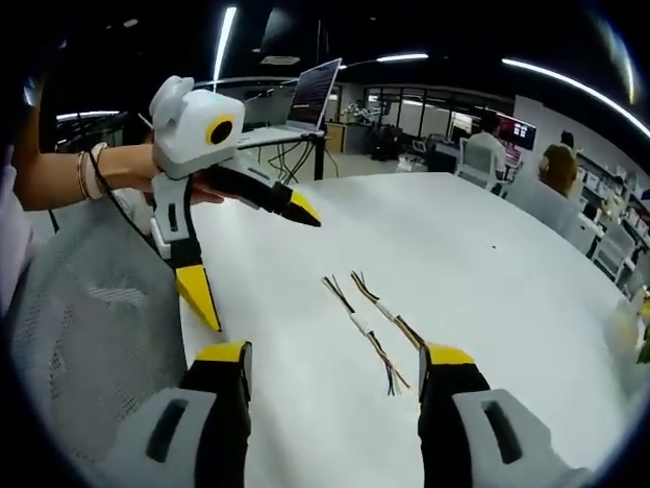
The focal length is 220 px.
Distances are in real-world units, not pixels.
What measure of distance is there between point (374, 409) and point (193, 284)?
18.6cm

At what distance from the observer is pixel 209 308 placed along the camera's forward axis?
13.0 centimetres

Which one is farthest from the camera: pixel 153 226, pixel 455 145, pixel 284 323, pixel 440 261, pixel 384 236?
pixel 455 145

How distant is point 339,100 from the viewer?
5.228 meters

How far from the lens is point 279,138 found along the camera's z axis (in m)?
0.558

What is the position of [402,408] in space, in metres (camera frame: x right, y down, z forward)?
(0.072, 0.154, 0.155)

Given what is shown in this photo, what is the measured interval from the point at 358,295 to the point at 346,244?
0.391 feet

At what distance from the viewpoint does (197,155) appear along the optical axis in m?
0.144

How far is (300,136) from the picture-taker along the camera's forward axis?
1.838 ft

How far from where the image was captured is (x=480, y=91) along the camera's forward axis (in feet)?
10.336

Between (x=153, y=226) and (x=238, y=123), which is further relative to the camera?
(x=238, y=123)

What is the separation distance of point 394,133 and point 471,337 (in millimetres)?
5405

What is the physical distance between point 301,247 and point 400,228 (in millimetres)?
213

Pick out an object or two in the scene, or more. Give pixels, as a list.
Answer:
- chair (94, 331)

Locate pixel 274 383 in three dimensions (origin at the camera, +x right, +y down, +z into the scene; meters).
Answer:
(-0.049, 0.133, 0.177)

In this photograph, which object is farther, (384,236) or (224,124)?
(384,236)

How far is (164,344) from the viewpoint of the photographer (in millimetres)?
189

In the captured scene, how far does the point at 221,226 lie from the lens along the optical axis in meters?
0.414
